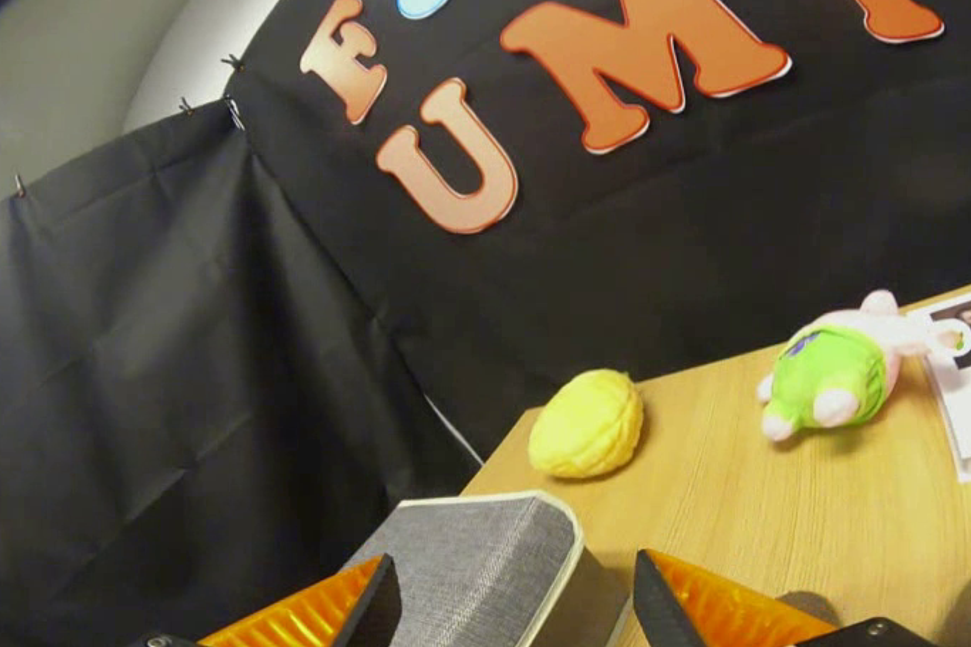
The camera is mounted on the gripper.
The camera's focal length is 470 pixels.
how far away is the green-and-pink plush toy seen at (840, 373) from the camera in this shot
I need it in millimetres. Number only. 334
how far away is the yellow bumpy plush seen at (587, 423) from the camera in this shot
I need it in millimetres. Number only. 573
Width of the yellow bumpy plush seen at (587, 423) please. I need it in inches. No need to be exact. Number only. 6
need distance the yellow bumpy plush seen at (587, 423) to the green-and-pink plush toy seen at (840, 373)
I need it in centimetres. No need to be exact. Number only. 31
